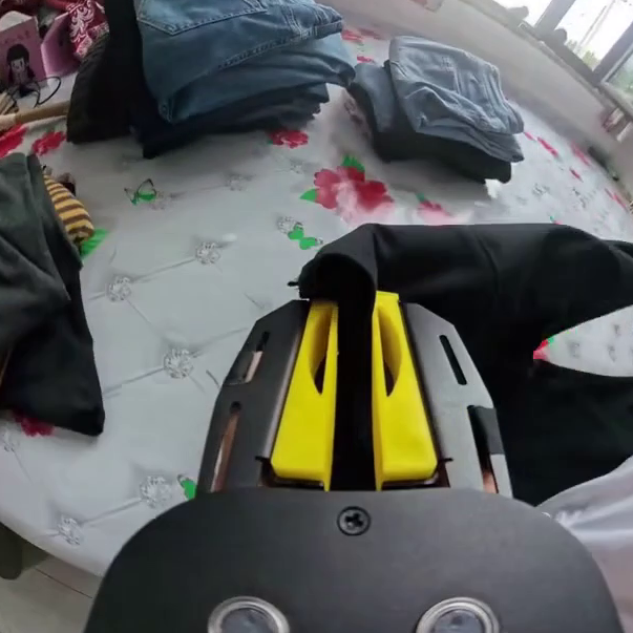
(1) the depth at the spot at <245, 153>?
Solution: 43.2 cm
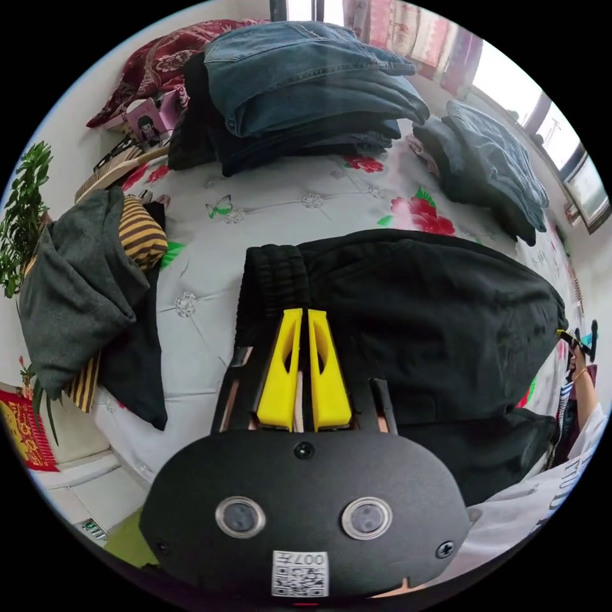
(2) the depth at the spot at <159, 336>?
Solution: 17.6 cm
